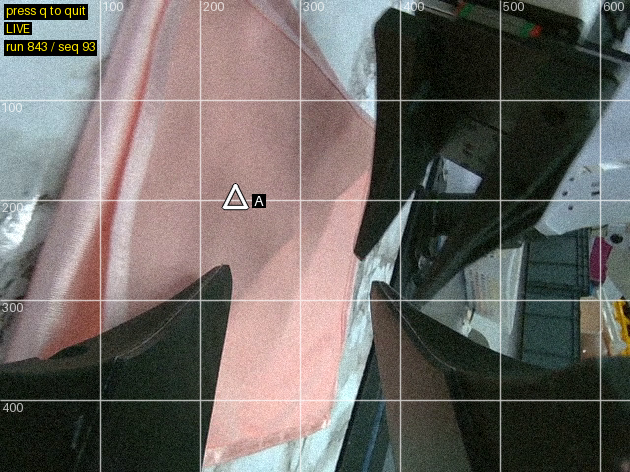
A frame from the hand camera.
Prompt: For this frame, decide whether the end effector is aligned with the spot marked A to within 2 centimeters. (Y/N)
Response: N.

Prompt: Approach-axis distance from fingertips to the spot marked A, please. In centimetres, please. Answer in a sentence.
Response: Counting only the direction the gripper points, the spot marked A is ahead of the jaw tips by 6.2 centimeters.

